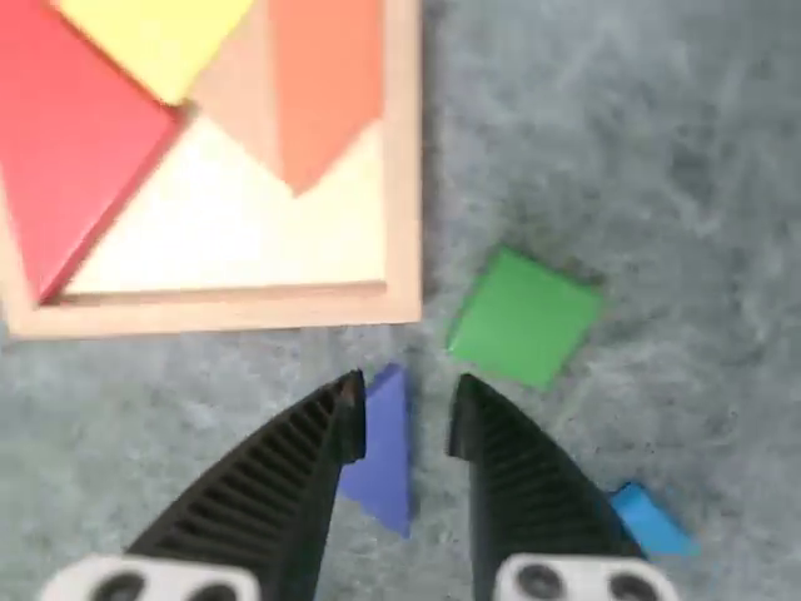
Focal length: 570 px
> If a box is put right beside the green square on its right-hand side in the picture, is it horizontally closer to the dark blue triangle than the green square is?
no
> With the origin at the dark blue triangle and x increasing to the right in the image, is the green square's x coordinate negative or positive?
positive
